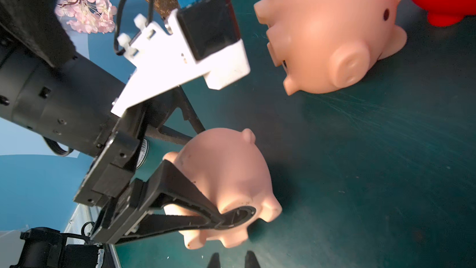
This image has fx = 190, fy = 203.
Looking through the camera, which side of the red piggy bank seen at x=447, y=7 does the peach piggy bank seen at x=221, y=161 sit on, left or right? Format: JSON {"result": "left"}
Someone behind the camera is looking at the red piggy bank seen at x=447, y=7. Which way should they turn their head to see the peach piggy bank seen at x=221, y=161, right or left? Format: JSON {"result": "left"}
